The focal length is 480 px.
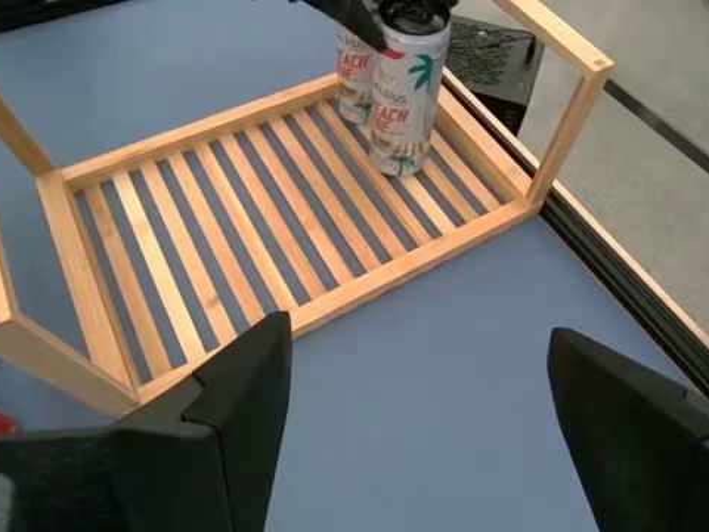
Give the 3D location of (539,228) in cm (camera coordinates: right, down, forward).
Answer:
(17.8, -3.6, 44.5)

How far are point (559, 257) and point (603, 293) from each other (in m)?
0.050

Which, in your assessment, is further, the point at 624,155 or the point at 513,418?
the point at 624,155

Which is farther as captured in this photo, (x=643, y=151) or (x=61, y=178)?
(x=643, y=151)

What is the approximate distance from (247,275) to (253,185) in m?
0.097

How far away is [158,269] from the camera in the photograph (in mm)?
420

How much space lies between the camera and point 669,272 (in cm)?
136.9

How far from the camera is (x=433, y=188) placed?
1.526ft

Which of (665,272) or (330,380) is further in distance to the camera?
(665,272)

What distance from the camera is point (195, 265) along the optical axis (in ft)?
1.387

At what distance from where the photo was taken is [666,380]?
3.10 inches

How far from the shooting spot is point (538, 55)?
1008mm

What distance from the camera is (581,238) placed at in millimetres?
427

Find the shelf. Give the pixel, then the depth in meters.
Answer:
(322, 312), 0.382 meters

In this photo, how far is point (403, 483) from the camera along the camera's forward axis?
1.099 feet

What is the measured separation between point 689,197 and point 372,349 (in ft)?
5.280

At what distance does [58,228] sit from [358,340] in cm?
27.0

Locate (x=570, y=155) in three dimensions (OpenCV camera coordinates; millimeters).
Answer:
(758, -385, 1614)
